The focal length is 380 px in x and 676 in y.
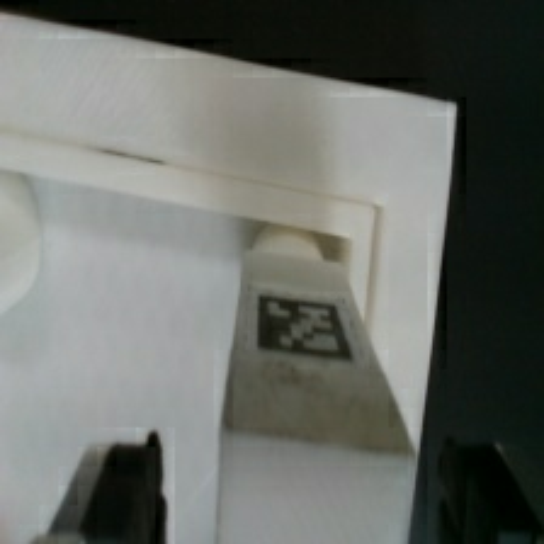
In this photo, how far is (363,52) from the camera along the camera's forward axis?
0.473ft

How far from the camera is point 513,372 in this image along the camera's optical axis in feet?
0.528

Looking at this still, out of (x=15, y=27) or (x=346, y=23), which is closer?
(x=15, y=27)

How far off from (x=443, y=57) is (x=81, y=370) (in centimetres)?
15.9

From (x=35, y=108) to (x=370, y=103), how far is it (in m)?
0.107

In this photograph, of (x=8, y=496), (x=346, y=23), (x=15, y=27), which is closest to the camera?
(x=15, y=27)

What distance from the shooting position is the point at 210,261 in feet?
0.504

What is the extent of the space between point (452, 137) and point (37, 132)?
0.134 meters

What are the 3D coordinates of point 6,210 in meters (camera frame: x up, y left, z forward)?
(0.011, 0.095, 0.136)

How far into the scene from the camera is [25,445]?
16.4 centimetres

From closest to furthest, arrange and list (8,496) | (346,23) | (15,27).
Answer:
1. (15,27)
2. (346,23)
3. (8,496)

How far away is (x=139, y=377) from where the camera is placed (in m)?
0.160

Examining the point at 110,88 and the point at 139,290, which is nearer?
the point at 110,88

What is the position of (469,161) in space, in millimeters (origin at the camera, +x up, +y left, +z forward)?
(23, -75, 149)

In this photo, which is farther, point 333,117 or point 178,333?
point 178,333

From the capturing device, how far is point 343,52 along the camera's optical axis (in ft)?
0.473

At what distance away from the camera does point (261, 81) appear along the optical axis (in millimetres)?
121

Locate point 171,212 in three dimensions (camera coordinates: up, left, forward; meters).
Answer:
(0.012, 0.041, 0.151)

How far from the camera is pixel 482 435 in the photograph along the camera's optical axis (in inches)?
6.48

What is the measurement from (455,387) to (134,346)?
0.134m

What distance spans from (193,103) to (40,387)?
0.326 feet

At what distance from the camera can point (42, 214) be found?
0.494 ft

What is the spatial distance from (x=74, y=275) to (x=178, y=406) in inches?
2.01
